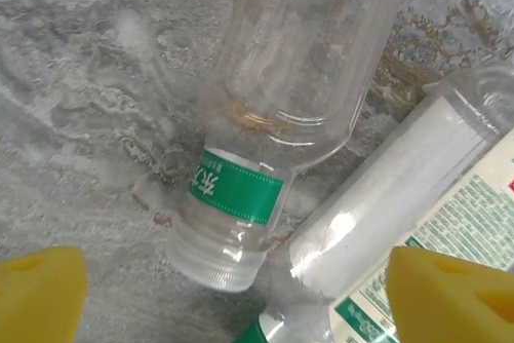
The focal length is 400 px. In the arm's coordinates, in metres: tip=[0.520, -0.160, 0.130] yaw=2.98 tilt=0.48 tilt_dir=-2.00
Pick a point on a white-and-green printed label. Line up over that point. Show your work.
White-and-green printed label: at (473, 218)
Where the gripper would land: (213, 212)
Offset right in the picture ≈ 0.092 m
Offset up in the picture ≈ -0.001 m
Picture right, in the arm's axes = (cos(yaw), sin(yaw)) = (cos(2.98), sin(2.98)) = (-0.987, 0.161)
Picture up, in the arm's axes = (-sin(yaw), cos(yaw)) = (-0.161, -0.987)
Move = offset right × picture right + offset up × picture up = 0.092 × (-0.987, 0.161) + (-0.001) × (-0.161, -0.987) = (-0.091, 0.016) m
Target = tip + move = (0.520, -0.160) + (-0.091, 0.016) = (0.429, -0.144) m
Distance to move = √((-0.091)² + 0.016²) = 0.092 m
Lined up to begin with (within 0.02 m)? 0.092 ≥ 0.02, so no
